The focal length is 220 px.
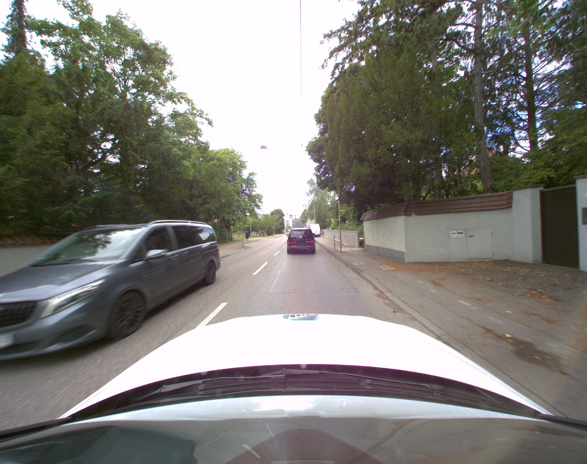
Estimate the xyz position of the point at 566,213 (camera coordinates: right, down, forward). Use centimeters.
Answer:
(710, -44, 580)

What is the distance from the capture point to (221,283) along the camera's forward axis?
245 inches

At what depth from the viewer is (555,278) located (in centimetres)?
486

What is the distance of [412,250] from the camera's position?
8183 mm

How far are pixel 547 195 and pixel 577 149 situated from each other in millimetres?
5827

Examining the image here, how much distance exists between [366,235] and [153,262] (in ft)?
36.3

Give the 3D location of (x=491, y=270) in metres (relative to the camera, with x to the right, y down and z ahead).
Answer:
(5.22, 1.07, 5.91)

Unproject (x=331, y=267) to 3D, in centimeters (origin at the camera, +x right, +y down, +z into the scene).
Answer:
(131, 138, 846)

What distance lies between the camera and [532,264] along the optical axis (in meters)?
6.15

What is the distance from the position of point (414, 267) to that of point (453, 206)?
2698 millimetres

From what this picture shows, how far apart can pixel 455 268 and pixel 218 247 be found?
24.1 feet

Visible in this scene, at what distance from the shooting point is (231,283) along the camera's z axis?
616 cm

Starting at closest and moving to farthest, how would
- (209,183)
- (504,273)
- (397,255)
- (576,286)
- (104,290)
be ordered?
(104,290) → (576,286) → (504,273) → (397,255) → (209,183)

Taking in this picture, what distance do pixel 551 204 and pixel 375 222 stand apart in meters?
5.99

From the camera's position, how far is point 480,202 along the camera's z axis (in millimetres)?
7375

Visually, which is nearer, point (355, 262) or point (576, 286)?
point (576, 286)

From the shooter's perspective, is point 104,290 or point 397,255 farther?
point 397,255

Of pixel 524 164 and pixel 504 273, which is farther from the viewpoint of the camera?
pixel 524 164

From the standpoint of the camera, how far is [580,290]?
4124 millimetres

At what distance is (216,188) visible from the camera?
22222mm

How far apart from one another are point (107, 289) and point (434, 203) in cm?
928

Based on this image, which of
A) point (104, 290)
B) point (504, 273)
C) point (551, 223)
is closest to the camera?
point (104, 290)

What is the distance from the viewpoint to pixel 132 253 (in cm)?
413
